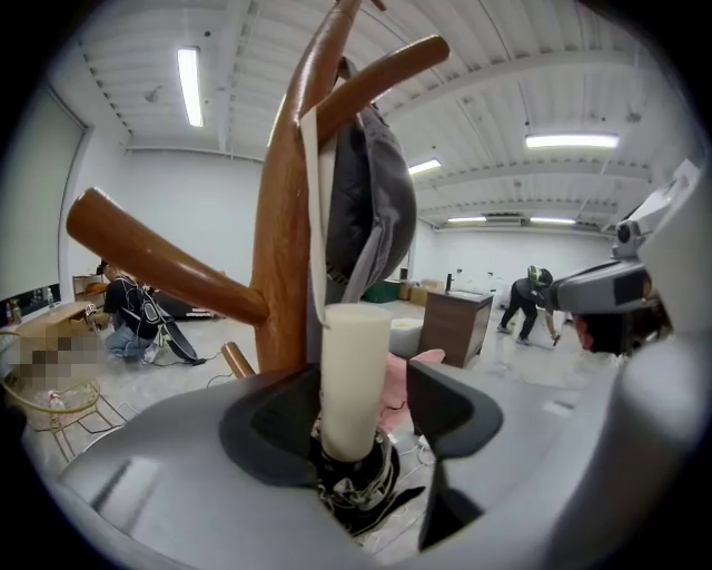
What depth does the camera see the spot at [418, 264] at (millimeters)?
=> Roughly 5342 mm
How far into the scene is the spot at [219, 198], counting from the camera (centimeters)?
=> Roughly 212.9 cm
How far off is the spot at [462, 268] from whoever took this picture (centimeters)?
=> Roughly 522.1 cm
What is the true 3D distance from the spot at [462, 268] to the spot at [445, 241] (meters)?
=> Roughly 1.167 m
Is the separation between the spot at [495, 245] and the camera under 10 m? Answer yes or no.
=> Yes
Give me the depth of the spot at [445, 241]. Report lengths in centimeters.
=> Roughly 557.7 cm
